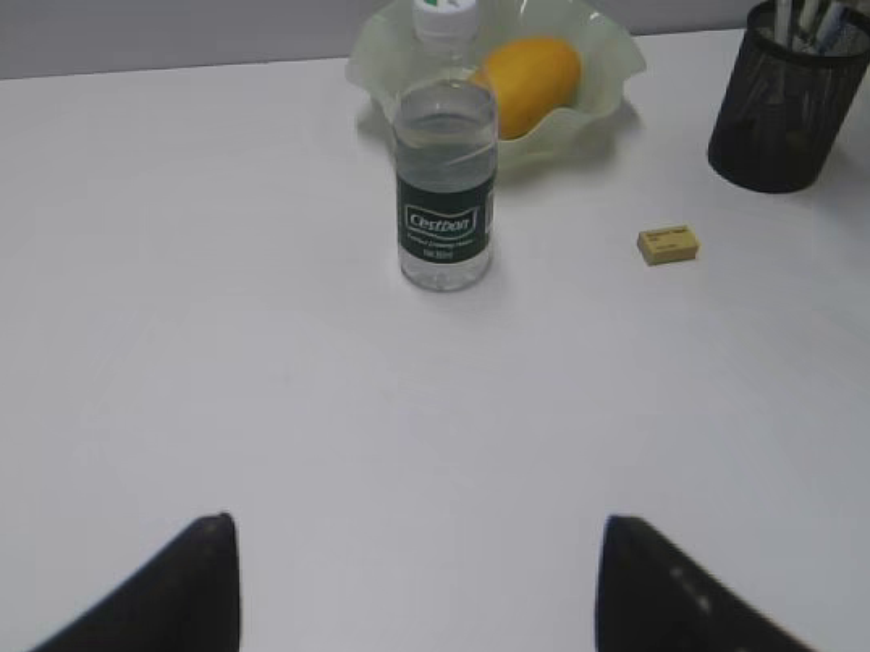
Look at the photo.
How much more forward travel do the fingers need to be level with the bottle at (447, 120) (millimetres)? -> 321 millimetres.
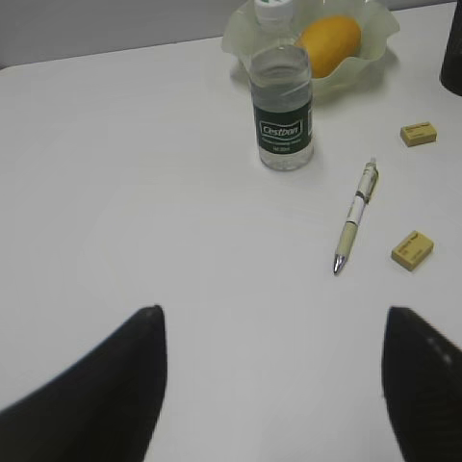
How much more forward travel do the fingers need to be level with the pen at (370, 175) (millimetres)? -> 348 millimetres.
